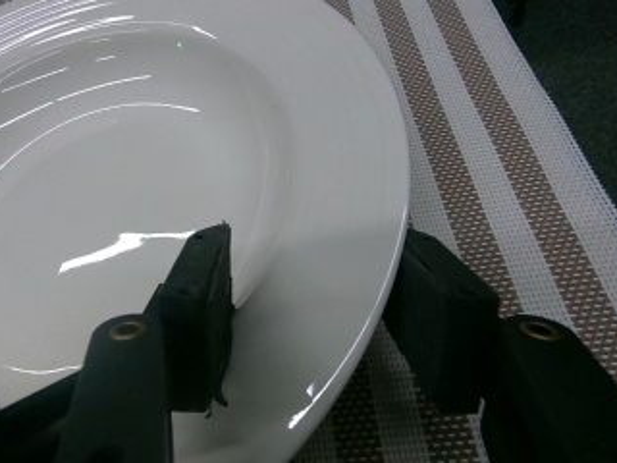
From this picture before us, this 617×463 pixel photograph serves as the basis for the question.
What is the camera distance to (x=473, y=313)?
7.0cm

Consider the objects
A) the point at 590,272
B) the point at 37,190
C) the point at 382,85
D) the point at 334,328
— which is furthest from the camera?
the point at 37,190

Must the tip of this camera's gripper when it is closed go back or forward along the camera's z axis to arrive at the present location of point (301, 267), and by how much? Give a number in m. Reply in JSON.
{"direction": "back", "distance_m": 0.027}

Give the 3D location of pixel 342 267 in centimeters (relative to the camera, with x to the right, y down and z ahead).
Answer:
(0.6, 0.7, 8.2)

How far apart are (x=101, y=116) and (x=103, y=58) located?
2.3cm

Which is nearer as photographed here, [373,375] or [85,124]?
[373,375]

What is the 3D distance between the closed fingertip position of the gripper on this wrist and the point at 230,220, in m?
0.026

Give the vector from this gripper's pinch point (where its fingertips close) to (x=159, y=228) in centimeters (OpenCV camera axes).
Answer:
(-4.7, -0.7, 1.8)

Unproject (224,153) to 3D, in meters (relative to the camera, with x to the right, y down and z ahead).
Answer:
(-0.028, -0.026, 0.139)

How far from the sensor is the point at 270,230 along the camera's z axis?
0.105 meters

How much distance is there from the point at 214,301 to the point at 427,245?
0.140 ft

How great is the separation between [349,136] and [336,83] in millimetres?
18

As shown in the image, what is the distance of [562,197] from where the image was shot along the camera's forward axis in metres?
0.139

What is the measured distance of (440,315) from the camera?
0.072m

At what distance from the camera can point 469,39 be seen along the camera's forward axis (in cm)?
18.0

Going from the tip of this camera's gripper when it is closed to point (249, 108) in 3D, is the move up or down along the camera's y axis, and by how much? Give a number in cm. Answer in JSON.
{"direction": "up", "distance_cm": 4.6}

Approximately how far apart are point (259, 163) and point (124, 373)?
0.266 feet

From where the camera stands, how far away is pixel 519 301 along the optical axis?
4.86 inches

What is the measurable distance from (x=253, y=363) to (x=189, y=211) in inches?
2.68

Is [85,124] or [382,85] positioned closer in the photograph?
[382,85]

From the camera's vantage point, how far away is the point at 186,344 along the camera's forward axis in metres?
0.068

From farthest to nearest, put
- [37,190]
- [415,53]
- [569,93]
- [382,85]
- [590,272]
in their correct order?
1. [569,93]
2. [415,53]
3. [37,190]
4. [590,272]
5. [382,85]

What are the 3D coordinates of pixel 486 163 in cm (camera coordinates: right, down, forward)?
(6.0, -2.3, 14.8)

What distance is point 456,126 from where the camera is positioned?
15.8 cm

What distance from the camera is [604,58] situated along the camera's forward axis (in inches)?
43.01

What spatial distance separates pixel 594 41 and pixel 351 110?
52.48 inches

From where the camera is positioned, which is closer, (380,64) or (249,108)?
(380,64)
